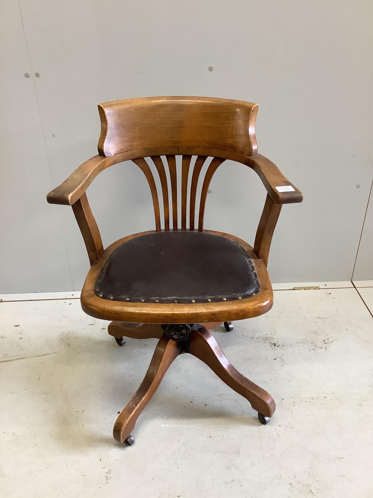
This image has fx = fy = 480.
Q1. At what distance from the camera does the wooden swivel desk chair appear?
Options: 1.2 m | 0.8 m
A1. 1.2 m

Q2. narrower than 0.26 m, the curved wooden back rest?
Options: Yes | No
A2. No

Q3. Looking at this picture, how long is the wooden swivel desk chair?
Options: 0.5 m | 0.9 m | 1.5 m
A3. 0.9 m

